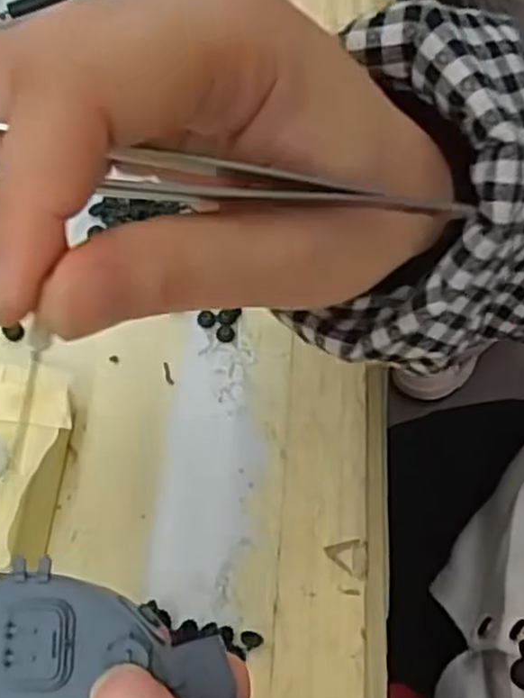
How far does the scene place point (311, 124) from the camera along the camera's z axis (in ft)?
0.52

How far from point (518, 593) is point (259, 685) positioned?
0.455 ft

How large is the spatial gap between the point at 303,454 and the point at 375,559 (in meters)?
0.05

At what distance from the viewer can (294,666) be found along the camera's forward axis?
251 millimetres

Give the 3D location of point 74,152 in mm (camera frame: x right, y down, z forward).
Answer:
(-33, -33, 131)

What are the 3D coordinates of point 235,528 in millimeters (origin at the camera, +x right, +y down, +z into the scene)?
(-11, 72, 278)

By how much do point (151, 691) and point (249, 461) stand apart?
0.522 feet

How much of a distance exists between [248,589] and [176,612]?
1.12 inches

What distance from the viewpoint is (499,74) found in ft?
0.67

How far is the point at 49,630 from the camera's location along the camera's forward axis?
0.14 metres

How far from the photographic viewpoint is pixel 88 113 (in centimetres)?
13.0

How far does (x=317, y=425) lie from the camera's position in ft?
0.98

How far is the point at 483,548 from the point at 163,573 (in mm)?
215

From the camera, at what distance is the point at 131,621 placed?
146 millimetres

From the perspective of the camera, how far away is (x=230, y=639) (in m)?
0.26

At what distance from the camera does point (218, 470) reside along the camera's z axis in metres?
0.29

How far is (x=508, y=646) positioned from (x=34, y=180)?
0.28m

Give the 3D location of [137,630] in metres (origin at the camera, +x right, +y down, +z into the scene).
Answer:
(-0.026, 0.060, 0.145)
